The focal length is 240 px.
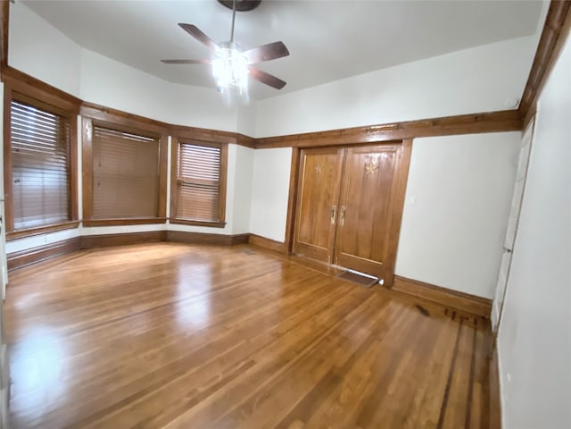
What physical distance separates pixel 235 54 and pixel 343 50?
5.20 ft

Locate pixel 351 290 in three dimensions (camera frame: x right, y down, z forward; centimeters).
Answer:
(86, 100, 320)

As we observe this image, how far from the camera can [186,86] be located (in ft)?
15.1

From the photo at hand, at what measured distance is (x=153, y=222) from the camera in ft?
15.4

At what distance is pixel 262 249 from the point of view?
16.2ft

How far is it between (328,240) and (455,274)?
6.01 ft

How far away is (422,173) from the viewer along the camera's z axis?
3123 mm

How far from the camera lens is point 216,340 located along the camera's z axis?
2.00 m

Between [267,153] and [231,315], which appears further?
[267,153]

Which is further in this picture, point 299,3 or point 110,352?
point 299,3

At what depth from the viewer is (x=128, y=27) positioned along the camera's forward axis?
2977mm

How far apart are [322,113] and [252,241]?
290cm

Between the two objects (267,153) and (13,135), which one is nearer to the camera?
(13,135)

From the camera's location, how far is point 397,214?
3.33m

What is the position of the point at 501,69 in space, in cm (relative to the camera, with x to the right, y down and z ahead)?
(236, -158, 267)

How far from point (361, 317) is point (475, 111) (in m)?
2.66

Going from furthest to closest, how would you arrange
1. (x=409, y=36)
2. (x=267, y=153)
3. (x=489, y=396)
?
(x=267, y=153)
(x=409, y=36)
(x=489, y=396)

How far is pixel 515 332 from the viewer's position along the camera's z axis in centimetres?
146

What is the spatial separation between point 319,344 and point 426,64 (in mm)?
3541

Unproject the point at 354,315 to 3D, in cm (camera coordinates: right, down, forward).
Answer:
(73, 107, 259)

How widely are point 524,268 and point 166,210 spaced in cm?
508

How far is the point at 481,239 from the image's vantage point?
9.02 ft

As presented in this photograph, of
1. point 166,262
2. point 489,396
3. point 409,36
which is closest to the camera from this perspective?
point 489,396
